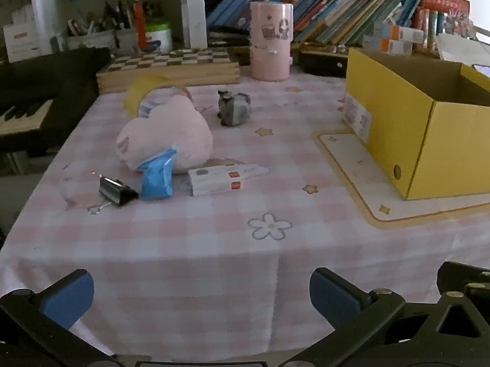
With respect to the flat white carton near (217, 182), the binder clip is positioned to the left in the frame.
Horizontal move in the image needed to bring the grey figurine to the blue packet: left.
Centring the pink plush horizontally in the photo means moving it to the right.
